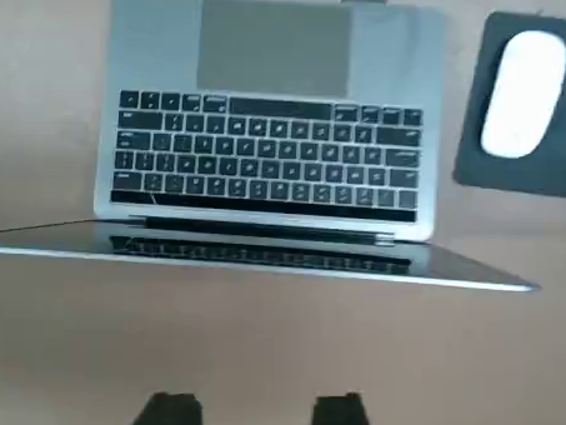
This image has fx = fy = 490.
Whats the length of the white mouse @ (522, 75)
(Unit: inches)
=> I'd put the white mouse @ (522, 75) at 4.7 in.
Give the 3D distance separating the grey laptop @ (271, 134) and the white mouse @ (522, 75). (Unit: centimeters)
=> I'd say 24.4 cm.
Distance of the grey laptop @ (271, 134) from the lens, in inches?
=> Around 17.5 in.
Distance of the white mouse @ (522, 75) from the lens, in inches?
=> Estimated at 17.8 in.
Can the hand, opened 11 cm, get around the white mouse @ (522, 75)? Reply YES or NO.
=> YES
